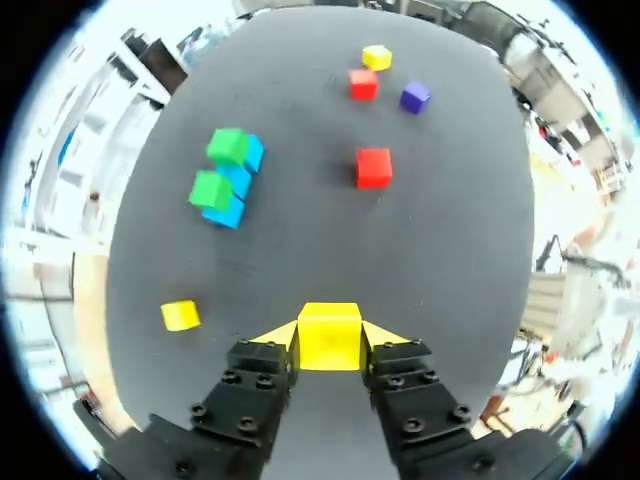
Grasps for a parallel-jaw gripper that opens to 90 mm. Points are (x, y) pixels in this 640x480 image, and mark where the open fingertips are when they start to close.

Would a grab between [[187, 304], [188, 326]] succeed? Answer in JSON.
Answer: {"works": false, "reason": "finger_hits_object"}

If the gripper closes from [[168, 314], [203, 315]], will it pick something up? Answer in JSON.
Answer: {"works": true}

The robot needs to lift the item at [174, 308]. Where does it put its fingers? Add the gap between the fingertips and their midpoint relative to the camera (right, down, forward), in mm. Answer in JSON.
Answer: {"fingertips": [[178, 284], [190, 342]], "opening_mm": 73, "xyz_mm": [-176, 84, 199]}

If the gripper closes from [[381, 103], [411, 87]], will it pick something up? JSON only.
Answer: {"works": false, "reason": "slips"}

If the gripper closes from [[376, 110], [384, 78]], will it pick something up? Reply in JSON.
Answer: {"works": false, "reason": "slips"}

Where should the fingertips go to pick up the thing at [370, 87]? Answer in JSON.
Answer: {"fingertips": [[341, 90], [381, 90]]}

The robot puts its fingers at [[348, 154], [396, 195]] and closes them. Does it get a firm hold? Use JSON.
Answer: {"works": true}

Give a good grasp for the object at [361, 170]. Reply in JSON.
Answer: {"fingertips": [[345, 173], [396, 173]]}

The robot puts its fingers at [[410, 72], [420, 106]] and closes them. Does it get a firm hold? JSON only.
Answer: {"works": false, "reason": "finger_hits_object"}

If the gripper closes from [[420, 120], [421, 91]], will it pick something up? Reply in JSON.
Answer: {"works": true}

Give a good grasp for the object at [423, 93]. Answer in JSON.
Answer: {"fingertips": [[398, 92], [431, 113]]}

